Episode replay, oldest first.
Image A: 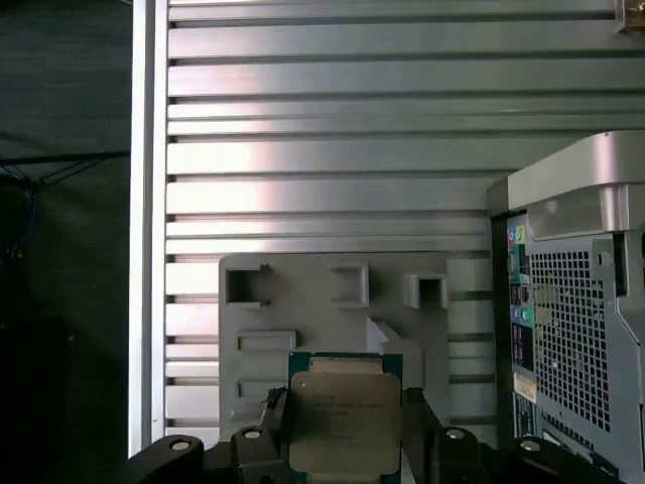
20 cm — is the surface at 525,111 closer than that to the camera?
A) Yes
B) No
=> B
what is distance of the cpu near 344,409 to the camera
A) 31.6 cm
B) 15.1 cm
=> B
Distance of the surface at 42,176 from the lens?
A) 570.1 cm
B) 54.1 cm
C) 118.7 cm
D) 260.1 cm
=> C
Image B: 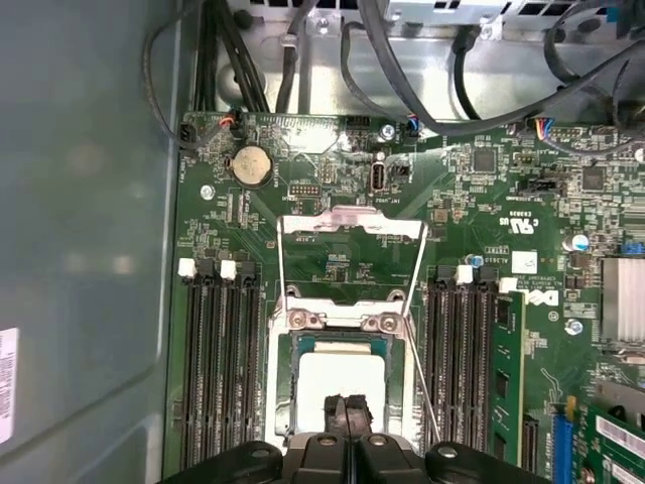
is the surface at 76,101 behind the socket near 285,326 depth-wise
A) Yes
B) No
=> B
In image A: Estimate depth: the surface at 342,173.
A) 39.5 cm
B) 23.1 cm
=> A
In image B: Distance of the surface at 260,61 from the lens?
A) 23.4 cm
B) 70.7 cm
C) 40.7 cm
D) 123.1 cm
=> A
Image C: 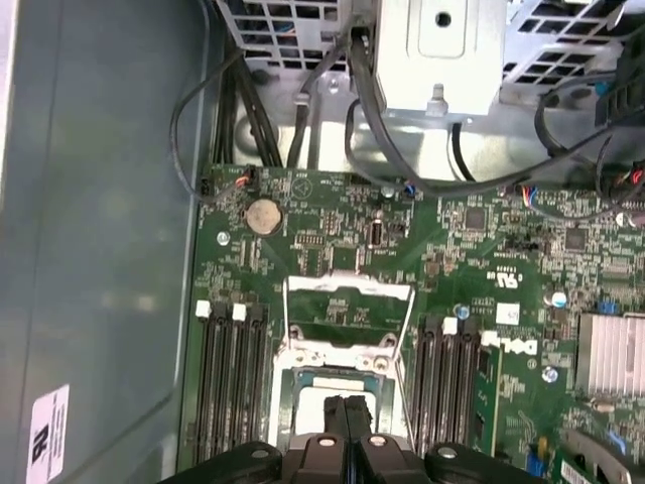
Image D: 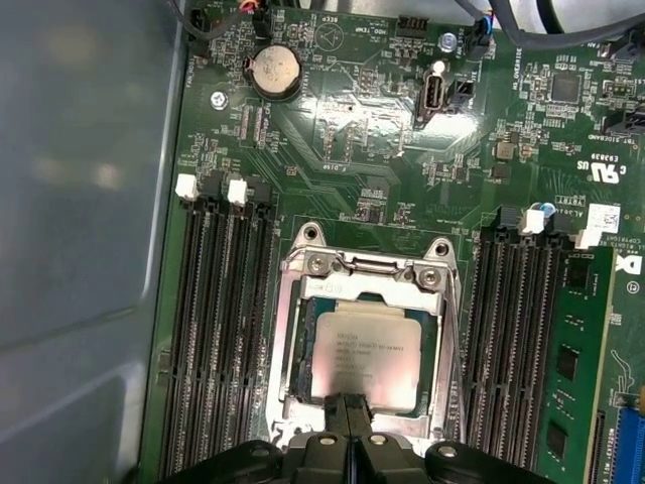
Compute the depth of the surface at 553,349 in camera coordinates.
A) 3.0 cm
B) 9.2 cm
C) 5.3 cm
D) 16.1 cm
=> D
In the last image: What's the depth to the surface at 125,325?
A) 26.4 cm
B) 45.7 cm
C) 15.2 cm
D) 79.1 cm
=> C
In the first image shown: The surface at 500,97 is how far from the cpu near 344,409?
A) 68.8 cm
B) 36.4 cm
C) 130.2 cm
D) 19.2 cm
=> B
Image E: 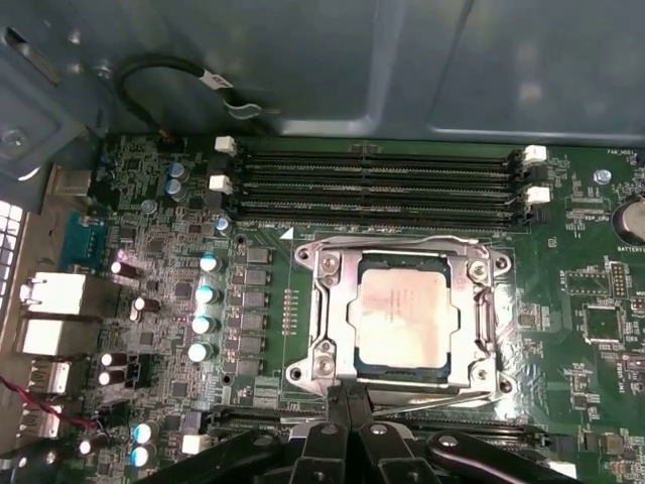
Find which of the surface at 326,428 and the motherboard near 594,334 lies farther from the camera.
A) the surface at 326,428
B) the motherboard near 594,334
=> B
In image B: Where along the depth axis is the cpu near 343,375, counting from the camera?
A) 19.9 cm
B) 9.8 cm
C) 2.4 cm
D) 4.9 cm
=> A
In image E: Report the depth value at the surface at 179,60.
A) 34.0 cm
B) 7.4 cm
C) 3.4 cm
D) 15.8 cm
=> D
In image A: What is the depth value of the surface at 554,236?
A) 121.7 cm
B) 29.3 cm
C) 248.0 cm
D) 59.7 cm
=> B
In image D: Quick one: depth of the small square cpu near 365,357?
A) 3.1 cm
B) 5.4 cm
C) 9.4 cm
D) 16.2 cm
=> D
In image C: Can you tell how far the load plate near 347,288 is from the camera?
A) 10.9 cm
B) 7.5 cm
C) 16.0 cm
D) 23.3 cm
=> D
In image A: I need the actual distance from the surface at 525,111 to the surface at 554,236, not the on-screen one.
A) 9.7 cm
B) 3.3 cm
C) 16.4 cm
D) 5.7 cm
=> C
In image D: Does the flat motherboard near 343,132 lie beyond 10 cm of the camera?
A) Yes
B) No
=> A
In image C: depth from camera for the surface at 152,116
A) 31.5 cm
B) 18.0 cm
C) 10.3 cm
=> B
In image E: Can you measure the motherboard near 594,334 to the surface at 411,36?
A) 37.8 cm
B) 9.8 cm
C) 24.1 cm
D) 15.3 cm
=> D
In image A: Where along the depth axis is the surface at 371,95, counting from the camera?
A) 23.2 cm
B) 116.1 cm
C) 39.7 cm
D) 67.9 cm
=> C
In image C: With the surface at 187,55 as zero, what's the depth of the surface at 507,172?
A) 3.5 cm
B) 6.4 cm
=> A
